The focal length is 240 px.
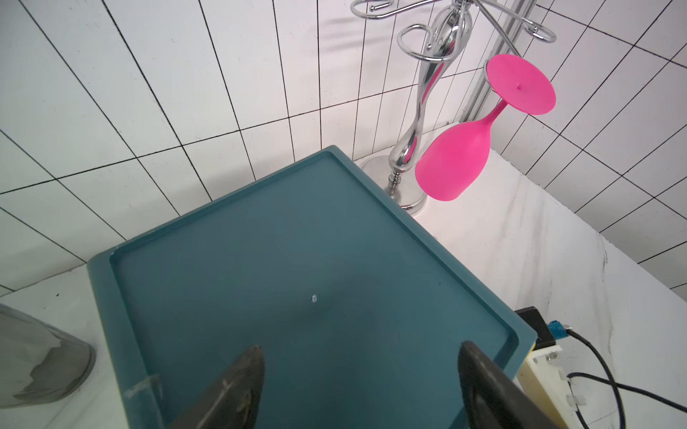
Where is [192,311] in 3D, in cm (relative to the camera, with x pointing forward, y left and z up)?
(13.4, 9.1, -5.0)

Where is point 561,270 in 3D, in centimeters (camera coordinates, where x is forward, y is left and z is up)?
(43.6, -37.2, -9.4)

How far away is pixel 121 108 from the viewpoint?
26.9 cm

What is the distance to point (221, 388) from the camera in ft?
0.229

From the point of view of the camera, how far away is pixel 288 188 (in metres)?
0.189

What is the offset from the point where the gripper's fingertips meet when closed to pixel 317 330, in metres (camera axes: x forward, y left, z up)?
(0.040, 0.021, -0.011)

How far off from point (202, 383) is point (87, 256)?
39.8 centimetres

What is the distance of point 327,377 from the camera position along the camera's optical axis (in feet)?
0.407

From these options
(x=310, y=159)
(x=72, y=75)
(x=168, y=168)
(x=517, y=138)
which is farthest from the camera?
(x=517, y=138)

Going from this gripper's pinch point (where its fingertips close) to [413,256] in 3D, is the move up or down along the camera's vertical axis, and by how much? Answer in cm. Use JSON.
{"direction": "up", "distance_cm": 2.4}

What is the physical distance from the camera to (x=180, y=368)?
0.390 ft

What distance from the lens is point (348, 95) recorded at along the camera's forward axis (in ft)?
1.407

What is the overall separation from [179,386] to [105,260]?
84mm

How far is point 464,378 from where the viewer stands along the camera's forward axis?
0.087 metres

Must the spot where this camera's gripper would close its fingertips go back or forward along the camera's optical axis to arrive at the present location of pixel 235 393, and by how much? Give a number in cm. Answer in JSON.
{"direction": "back", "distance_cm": 2.1}

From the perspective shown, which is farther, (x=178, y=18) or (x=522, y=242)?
(x=522, y=242)

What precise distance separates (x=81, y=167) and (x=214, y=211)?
256 mm

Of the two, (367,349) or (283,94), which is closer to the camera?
(367,349)

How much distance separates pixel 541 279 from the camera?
1.384 feet

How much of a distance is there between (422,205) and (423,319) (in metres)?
0.364

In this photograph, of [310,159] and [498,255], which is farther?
[498,255]

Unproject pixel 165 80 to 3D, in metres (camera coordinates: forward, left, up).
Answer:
(0.274, 0.216, 0.144)

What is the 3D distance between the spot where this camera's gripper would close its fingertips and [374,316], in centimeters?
5.0

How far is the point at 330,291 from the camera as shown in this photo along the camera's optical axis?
148mm

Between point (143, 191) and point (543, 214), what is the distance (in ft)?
2.353

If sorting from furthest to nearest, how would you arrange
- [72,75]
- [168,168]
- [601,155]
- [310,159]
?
[601,155] > [168,168] > [72,75] > [310,159]

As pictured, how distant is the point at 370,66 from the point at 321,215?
338mm
